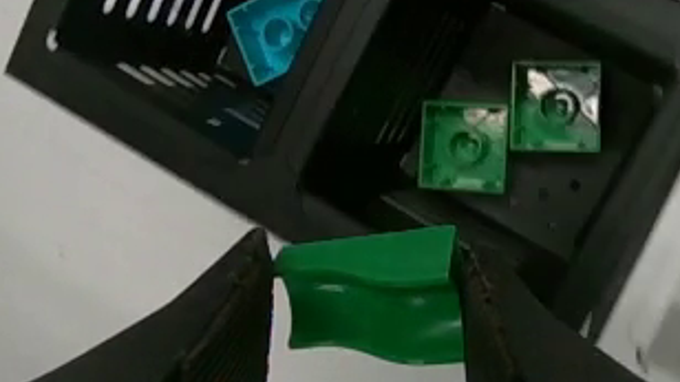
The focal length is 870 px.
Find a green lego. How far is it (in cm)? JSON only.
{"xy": [555, 98], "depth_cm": 30.9}
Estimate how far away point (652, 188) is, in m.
0.216
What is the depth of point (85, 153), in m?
0.409
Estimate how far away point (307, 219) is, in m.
0.240
